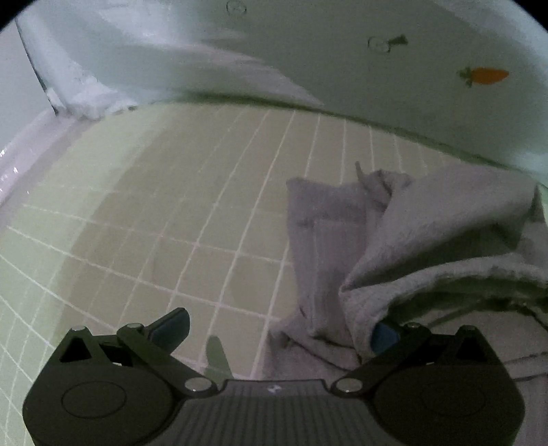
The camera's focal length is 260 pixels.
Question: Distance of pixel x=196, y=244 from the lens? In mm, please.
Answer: around 215 mm

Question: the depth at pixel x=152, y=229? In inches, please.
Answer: around 8.9 in

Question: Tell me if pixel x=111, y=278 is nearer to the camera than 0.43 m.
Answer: yes

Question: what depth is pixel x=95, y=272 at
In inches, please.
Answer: around 7.8 in

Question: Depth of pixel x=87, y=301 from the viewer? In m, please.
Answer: around 0.180 m

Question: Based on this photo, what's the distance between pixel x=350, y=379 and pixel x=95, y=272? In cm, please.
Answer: around 23.6 cm

